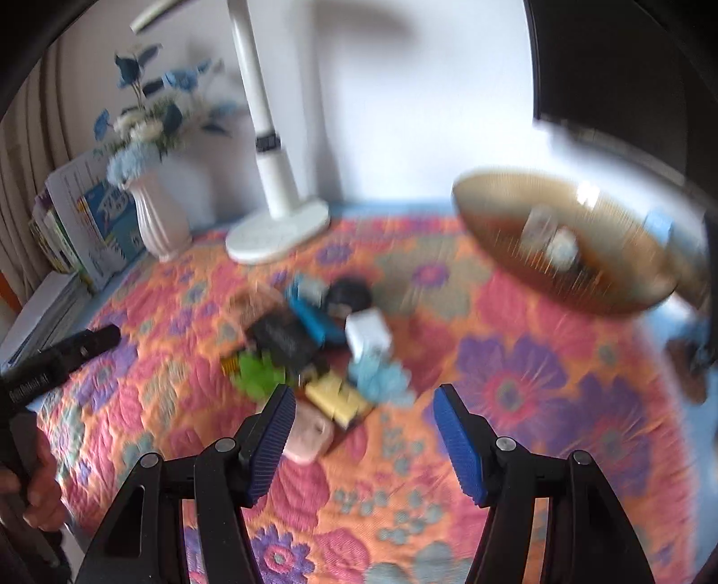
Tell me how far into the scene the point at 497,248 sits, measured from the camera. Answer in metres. around 0.184 meters
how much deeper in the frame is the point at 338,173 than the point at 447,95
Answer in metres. around 0.118 meters
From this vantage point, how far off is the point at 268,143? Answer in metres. around 0.304 meters
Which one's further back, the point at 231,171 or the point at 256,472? the point at 231,171
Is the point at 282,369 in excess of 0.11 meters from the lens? yes
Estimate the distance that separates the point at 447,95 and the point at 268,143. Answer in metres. around 0.263 meters
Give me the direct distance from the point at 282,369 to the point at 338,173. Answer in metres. around 0.354 meters
